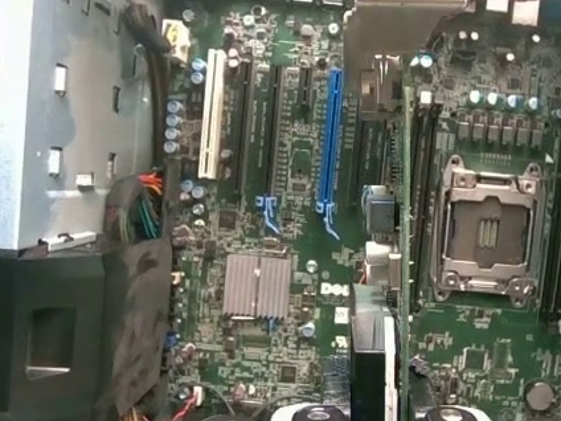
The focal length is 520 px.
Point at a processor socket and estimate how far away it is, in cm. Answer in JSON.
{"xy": [486, 238], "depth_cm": 36.6}
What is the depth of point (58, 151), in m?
0.243
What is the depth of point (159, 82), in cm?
35.0
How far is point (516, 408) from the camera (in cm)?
37.6
